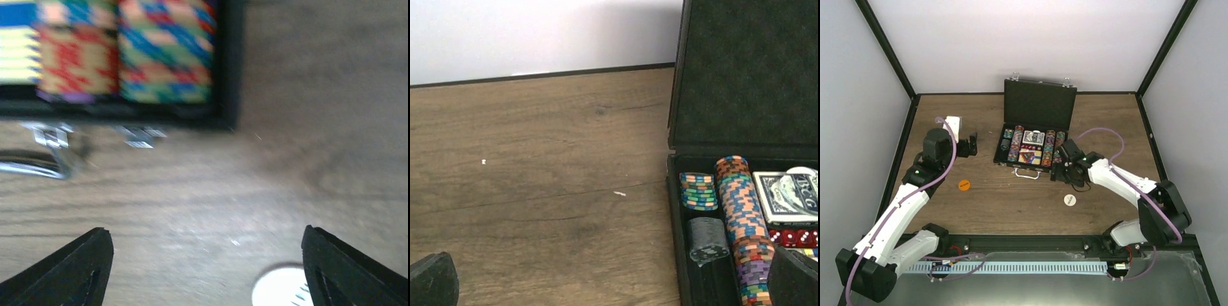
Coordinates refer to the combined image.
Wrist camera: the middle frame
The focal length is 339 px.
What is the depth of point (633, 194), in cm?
41.3
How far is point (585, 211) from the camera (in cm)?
39.6
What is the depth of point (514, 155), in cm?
44.7
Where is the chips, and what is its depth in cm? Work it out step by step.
Position in the image: (746, 224)
Edges: (730, 246), (769, 237)
Size in pixels = √((769 − 730)² + (246 − 237)²) = 40 px
True size ≈ 3.8 cm
Depth = focal length × true size ÷ size in pixels = 339 × 3.8 ÷ 40 = 32.2 cm
